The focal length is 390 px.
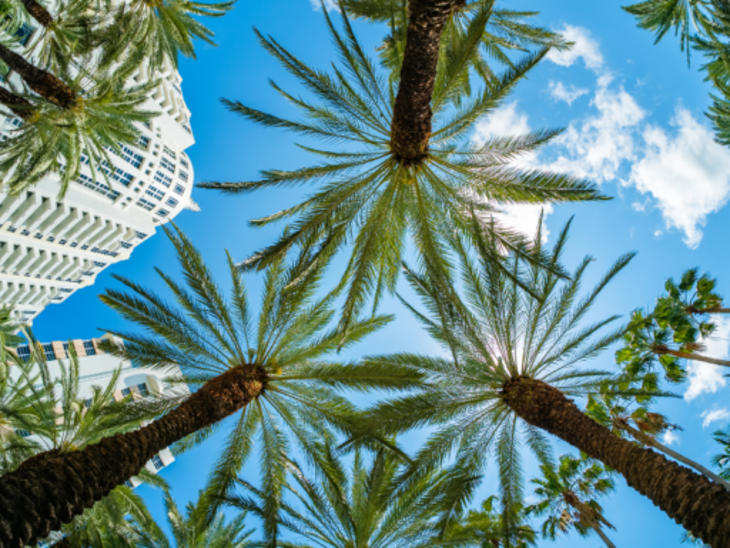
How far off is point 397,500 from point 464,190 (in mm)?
7411

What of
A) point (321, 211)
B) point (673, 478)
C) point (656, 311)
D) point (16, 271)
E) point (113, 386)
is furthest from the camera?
point (16, 271)

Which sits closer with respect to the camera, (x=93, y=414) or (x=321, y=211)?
(x=321, y=211)

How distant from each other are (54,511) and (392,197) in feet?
24.5

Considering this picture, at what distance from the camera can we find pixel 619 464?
19.7 feet

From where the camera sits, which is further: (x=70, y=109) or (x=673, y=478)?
(x=70, y=109)

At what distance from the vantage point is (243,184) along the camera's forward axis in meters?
8.85

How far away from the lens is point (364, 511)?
9870 mm

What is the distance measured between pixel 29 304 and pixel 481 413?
56.9m

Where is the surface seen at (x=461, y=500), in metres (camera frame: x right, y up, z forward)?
(2.00, -4.64, 8.02)

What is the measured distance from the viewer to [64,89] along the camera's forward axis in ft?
33.9

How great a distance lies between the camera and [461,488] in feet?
26.4

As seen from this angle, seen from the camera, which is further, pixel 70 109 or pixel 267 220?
pixel 70 109

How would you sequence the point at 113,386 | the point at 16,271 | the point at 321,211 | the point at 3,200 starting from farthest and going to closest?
1. the point at 16,271
2. the point at 3,200
3. the point at 113,386
4. the point at 321,211

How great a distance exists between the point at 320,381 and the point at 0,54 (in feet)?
35.2

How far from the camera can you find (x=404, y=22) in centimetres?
711

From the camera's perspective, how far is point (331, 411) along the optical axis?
9383 millimetres

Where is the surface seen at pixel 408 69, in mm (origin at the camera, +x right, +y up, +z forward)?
(725, 3324, 6353)

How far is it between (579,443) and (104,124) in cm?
1452

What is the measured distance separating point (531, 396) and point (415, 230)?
431cm

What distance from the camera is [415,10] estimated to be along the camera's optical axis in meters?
5.71

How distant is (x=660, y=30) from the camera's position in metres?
11.1

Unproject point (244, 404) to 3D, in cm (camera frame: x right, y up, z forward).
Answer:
(-261, -285, 872)
